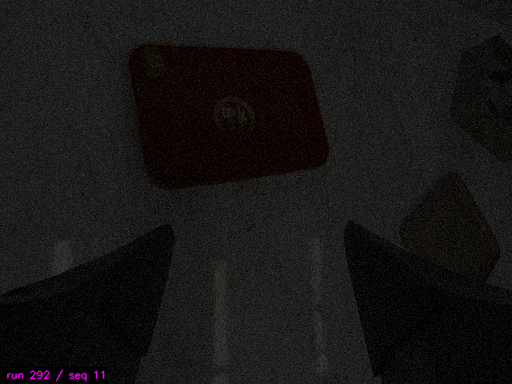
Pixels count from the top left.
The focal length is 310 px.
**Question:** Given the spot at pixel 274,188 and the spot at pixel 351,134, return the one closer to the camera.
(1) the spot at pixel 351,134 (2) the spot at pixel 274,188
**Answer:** (2)

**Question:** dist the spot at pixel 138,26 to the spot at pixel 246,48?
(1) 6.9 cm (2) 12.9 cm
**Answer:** (2)

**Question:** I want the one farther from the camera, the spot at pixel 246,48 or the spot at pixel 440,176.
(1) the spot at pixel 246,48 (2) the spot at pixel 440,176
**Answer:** (2)

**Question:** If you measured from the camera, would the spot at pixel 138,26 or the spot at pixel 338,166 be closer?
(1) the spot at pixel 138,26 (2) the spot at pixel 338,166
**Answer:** (1)

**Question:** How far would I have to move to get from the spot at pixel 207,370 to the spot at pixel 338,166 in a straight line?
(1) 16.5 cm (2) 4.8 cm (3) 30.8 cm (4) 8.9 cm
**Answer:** (3)

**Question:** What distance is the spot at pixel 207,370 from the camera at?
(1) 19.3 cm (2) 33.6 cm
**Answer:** (2)

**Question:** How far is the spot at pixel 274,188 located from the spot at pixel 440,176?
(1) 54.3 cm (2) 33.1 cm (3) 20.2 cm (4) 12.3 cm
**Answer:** (2)

